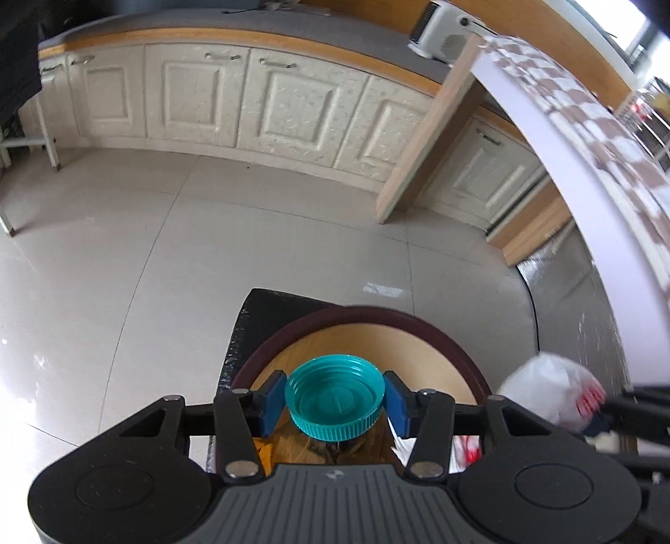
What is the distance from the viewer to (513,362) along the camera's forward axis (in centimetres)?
94.0

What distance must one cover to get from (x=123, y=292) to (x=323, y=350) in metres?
0.66

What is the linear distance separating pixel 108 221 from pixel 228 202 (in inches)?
15.43

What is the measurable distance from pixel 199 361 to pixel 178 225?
1.351 ft

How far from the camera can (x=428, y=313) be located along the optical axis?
919 millimetres

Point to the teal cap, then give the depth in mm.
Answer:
(335, 396), 143 mm

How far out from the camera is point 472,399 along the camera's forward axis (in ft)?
0.88

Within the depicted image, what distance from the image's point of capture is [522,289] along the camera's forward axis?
3.703 ft

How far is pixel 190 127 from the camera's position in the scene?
2.742ft

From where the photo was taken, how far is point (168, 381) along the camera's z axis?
623 mm

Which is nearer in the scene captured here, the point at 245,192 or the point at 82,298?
the point at 82,298

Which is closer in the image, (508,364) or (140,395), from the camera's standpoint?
(140,395)

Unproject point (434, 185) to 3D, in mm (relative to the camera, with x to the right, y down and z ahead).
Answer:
(360, -433, 1024)

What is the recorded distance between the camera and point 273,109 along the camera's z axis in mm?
800

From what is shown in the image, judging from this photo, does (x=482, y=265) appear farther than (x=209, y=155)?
Yes

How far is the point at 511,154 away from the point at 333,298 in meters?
0.78

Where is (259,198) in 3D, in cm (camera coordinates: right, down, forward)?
(-23.8, -33.9, 92.9)

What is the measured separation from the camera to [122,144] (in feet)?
2.80
